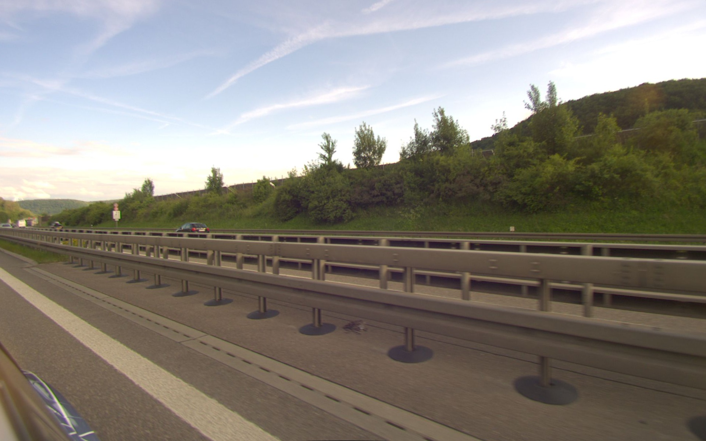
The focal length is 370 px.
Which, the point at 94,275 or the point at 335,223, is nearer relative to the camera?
the point at 94,275

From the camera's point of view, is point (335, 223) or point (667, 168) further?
point (335, 223)

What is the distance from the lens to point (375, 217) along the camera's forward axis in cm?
3291

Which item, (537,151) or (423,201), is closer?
(537,151)

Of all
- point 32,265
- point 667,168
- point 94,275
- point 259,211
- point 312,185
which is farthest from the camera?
point 259,211

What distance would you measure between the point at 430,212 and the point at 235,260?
933 inches

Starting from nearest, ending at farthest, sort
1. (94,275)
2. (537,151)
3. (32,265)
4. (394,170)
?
1. (94,275)
2. (32,265)
3. (537,151)
4. (394,170)

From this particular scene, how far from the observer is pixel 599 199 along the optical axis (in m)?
22.5

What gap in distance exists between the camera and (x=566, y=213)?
23.0 m

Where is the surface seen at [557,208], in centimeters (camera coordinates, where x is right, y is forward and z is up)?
(1354, 2359, 67)

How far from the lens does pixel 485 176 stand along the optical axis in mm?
27995

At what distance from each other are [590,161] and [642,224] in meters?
5.99

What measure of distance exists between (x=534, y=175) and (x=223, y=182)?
51.1m

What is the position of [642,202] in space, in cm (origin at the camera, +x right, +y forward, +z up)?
(1679, 2087, 92)

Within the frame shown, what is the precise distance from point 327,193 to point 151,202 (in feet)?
194

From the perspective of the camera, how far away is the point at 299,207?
41.7 metres

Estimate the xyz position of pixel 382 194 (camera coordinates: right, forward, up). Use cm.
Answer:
(322, 3345, 224)

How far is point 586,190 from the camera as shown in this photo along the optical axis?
74.6 feet

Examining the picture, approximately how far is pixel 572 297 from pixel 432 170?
2785 cm

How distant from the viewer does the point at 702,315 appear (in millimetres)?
3431

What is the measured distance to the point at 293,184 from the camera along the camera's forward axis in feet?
134

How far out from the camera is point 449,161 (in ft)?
97.0

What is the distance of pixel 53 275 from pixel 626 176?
28.3 meters
